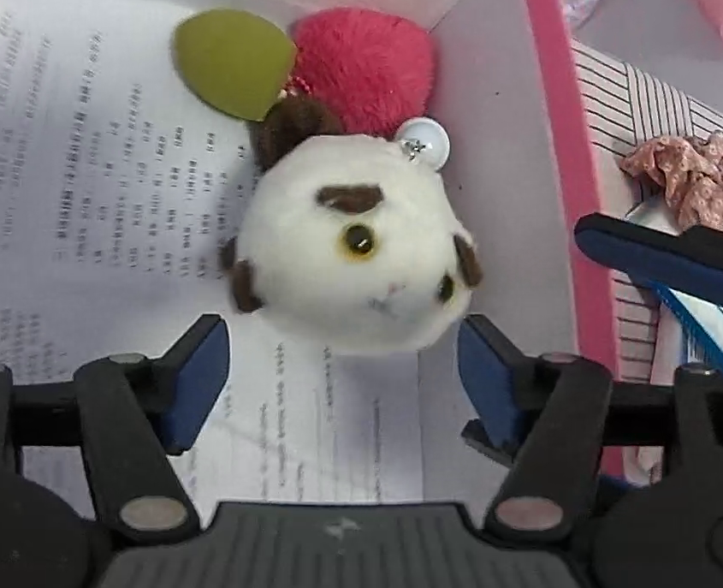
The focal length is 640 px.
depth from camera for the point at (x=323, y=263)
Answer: 18.5 cm
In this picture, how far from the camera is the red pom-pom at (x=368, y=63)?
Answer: 24.3 cm
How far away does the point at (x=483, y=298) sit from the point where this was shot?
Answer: 22.4 cm
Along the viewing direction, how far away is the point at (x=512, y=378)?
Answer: 11.3 cm
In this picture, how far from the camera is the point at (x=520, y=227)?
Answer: 20.8 cm
